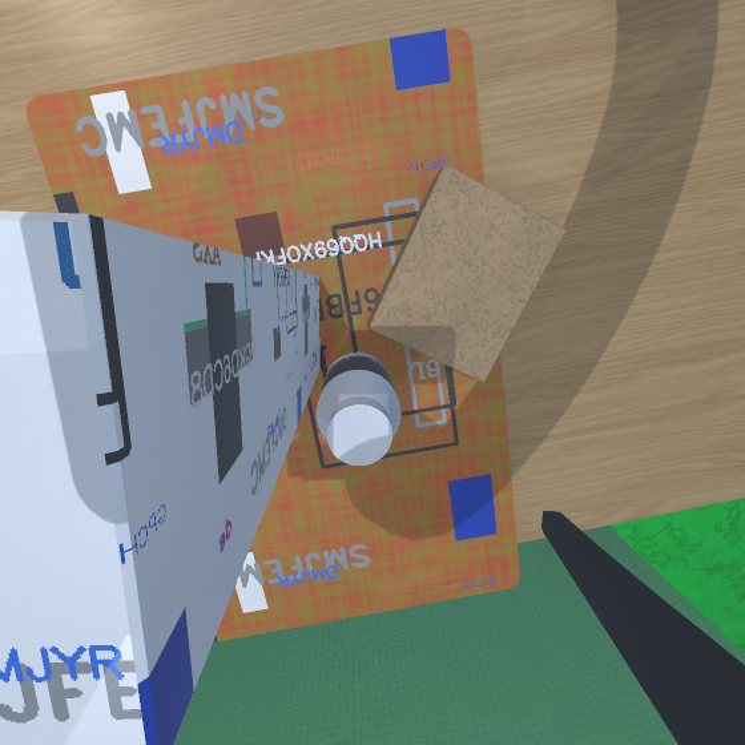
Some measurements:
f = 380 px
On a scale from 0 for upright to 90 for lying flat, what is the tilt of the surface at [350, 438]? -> 90°
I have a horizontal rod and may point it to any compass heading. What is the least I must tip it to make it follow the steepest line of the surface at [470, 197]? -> 0°
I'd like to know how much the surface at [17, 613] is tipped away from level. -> 0°
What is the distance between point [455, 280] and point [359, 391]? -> 3.5 inches
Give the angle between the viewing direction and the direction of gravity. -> 13°
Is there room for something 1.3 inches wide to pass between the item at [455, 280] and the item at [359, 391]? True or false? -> false
